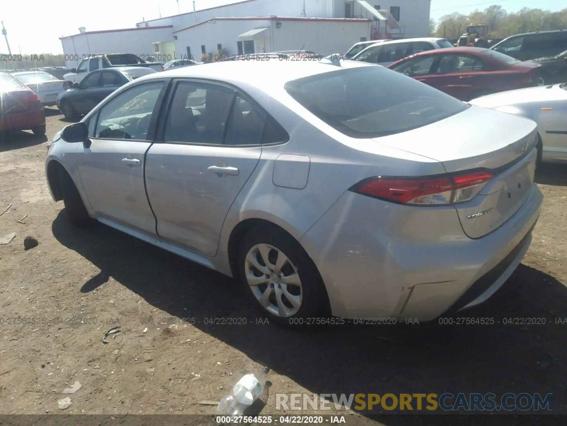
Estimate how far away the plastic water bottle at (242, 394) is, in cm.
236.7
